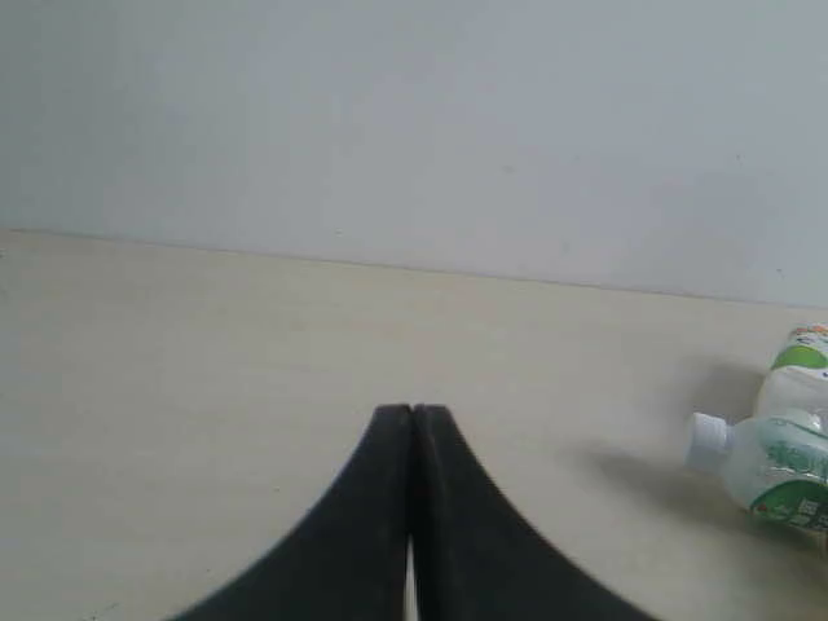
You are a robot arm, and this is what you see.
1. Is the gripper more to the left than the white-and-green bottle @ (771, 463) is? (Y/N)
Y
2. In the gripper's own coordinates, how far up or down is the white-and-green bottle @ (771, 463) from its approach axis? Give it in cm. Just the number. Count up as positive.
-16.1
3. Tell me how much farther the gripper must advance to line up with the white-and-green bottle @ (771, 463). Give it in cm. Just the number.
21.6
